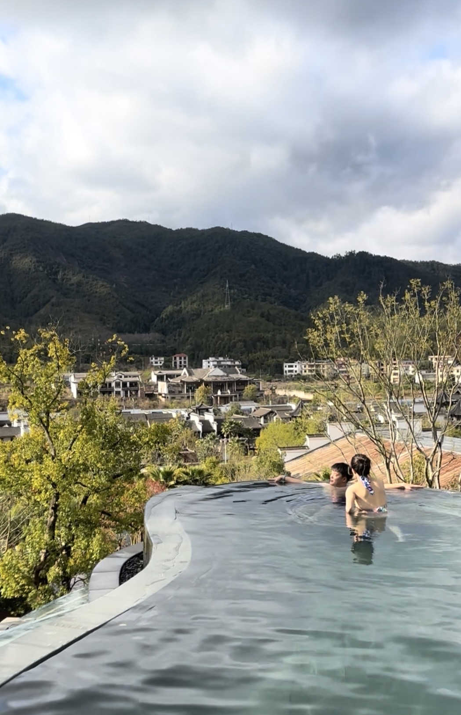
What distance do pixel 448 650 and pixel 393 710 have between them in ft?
2.48

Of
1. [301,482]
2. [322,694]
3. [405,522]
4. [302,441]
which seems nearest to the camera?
[322,694]

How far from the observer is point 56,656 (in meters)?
2.76

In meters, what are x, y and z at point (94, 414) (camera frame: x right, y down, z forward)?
(-2.89, 1.22, 11.76)

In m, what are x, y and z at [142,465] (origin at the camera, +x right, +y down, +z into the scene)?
(-2.17, 2.67, 13.58)

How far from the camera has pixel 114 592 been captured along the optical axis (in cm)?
375

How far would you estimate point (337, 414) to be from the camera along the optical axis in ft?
50.6

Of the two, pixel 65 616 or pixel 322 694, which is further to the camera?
pixel 65 616

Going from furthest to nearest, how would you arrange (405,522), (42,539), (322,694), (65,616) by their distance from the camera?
(42,539), (405,522), (65,616), (322,694)

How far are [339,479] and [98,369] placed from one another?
23.0 feet

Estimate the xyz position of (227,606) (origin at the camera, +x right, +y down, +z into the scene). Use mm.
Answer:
(-16, 1645, 3645)

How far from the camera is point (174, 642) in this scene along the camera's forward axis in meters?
3.07

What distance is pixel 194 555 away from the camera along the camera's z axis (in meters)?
4.78

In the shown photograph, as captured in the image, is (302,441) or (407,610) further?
(302,441)

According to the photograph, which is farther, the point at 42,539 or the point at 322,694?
the point at 42,539

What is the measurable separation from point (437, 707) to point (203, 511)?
4.49 m

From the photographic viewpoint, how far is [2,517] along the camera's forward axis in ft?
55.3

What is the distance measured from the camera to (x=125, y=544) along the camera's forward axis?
14.6 meters

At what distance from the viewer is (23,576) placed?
34.4 feet

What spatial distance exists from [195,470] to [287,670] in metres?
15.0

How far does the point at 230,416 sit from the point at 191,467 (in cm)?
3796

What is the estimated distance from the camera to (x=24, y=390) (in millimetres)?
11328

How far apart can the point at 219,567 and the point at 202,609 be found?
3.16 ft
